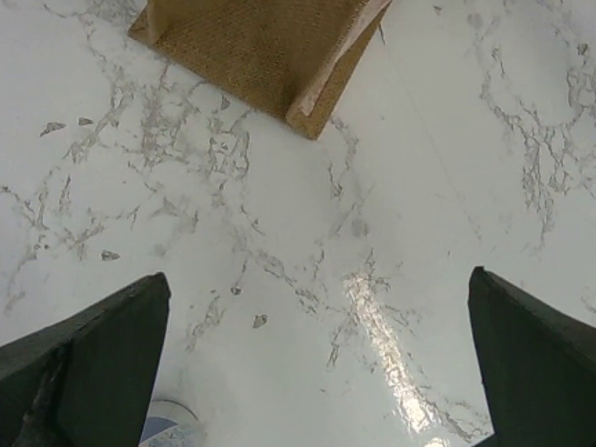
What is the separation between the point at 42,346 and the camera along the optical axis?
0.10 metres

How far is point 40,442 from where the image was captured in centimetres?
8.4

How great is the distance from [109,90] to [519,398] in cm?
33.2

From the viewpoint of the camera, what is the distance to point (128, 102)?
0.36m

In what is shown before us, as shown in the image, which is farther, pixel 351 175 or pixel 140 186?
pixel 351 175

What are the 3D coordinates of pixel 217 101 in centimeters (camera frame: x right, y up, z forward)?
(-5.5, 8.4, 37.4)

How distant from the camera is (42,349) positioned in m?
0.09

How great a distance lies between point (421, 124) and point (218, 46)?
0.15 metres

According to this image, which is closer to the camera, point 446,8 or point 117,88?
point 117,88

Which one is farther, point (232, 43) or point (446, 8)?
point (446, 8)

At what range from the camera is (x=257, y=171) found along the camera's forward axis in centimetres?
37.1

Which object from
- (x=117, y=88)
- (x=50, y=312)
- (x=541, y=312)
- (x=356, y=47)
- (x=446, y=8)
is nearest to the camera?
(x=541, y=312)

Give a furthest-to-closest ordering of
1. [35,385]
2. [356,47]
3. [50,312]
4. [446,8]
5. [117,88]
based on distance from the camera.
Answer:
[446,8]
[356,47]
[117,88]
[50,312]
[35,385]

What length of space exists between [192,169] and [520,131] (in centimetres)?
24.9

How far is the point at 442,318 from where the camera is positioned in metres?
0.38

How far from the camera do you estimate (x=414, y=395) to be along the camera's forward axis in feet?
1.19

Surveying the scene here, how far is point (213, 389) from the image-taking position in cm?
34.5

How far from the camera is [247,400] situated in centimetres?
34.7

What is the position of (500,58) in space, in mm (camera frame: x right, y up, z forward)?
(159, 130, 415)

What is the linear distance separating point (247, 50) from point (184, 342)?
0.19 metres

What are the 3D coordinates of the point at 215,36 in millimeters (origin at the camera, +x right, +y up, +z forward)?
(-53, 122, 352)

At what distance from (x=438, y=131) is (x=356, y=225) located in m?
0.10

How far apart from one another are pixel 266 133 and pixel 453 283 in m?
0.17
